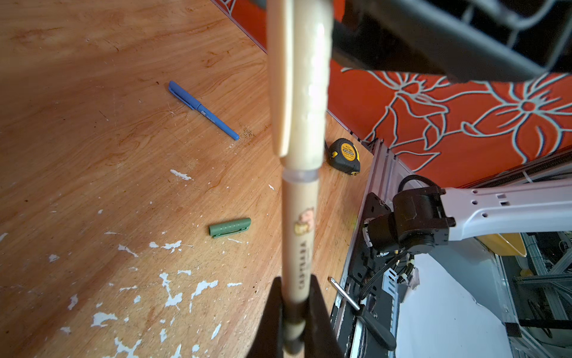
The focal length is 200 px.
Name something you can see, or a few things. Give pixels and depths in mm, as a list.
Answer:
- tan pen (298,242): 63 mm
- tape measure (345,155): 436 mm

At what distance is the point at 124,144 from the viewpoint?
26.7cm

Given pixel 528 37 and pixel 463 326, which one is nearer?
pixel 528 37

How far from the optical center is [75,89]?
26.7cm

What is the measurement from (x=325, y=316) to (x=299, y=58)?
0.076m

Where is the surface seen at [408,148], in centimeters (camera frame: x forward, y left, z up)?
(59.8, -35.1, 6.5)

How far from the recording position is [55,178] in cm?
22.0

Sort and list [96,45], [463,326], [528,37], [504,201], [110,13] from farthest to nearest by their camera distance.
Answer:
1. [463,326]
2. [110,13]
3. [96,45]
4. [504,201]
5. [528,37]

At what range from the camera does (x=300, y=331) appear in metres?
0.080

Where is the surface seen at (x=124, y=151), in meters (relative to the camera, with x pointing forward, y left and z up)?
(0.264, 0.219, 0.025)

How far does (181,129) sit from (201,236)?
0.160m

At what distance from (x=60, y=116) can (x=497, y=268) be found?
1058mm

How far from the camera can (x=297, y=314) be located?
0.076 metres

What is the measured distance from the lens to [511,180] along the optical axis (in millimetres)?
506

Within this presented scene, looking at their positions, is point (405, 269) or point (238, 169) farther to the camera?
point (405, 269)

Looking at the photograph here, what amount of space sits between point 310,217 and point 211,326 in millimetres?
247

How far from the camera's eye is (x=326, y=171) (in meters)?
0.438

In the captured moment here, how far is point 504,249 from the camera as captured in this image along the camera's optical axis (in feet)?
2.062
